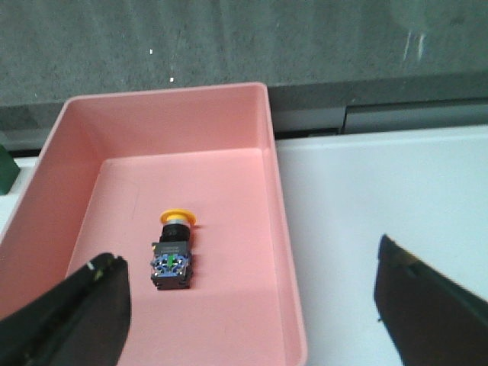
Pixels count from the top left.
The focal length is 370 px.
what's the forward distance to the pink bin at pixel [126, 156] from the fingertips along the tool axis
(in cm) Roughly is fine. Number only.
38
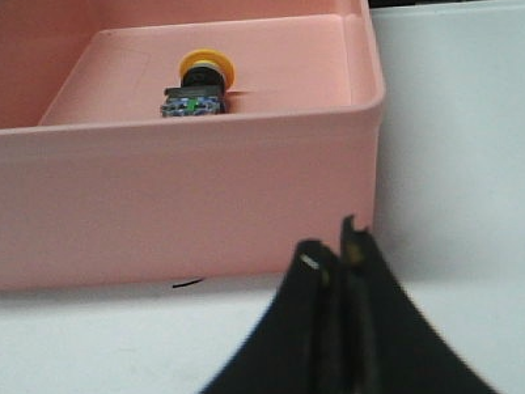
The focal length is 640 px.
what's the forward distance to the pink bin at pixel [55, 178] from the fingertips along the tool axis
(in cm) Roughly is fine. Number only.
15
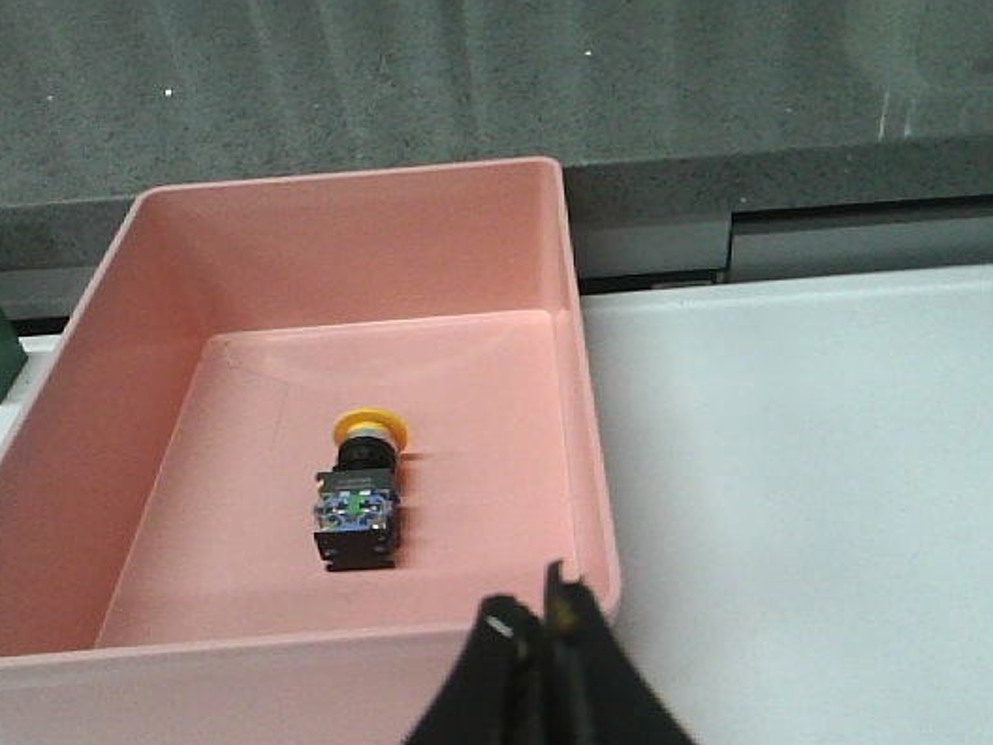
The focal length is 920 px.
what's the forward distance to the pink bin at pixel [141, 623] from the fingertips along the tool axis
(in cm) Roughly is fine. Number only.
26
